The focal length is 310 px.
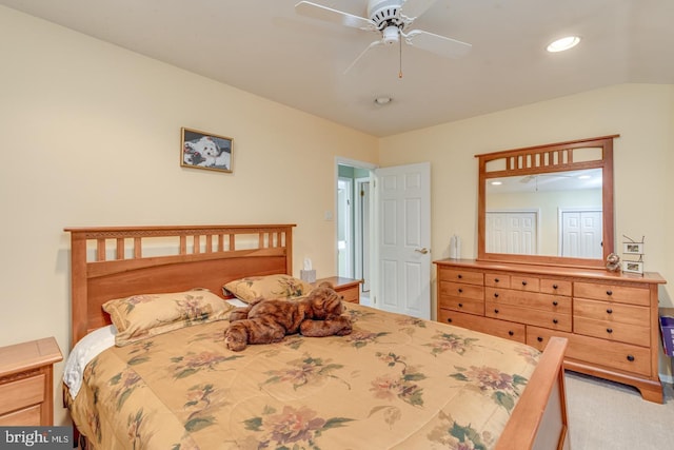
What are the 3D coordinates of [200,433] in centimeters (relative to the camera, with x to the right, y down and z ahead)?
(-41, 62, 92)

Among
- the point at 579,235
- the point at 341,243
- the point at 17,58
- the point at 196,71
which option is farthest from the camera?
the point at 341,243

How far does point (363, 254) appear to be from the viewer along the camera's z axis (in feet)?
18.7

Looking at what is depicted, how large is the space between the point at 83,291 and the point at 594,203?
4.02 metres

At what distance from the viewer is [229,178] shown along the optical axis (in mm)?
2695

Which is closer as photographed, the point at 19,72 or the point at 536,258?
the point at 19,72

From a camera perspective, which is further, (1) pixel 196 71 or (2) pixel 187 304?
(1) pixel 196 71

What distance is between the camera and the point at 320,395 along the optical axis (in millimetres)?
1132

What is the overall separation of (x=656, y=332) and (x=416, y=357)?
215 cm

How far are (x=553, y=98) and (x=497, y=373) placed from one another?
2.89m

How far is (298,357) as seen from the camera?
147cm

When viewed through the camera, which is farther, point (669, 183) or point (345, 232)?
point (345, 232)

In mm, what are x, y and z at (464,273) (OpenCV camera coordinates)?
(1326, 502, 3199)

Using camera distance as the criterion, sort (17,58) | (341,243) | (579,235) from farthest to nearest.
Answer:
(341,243) → (579,235) → (17,58)

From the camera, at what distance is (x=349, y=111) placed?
130 inches

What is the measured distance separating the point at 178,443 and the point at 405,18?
1.90 meters

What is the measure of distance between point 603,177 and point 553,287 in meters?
1.09

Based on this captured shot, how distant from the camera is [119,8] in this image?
1711 millimetres

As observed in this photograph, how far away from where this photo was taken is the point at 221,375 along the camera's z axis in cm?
128

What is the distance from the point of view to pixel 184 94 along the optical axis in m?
2.40

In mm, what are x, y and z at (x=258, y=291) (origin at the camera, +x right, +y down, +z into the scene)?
(-601, 508, 2365)

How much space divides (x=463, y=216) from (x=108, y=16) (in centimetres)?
354

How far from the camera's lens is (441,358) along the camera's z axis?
1421 mm
